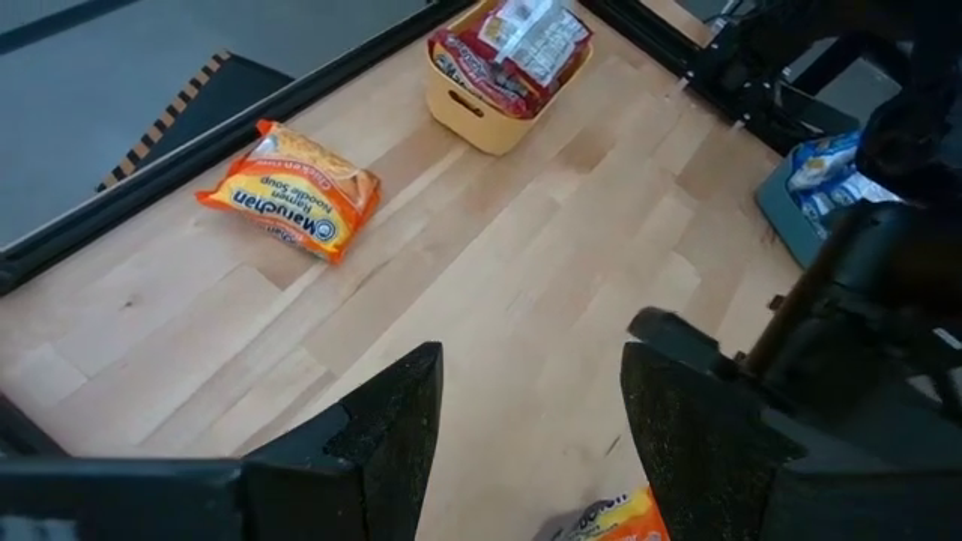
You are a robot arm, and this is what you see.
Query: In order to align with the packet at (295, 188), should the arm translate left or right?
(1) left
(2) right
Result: 1
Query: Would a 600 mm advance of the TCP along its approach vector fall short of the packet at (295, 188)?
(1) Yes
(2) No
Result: 2
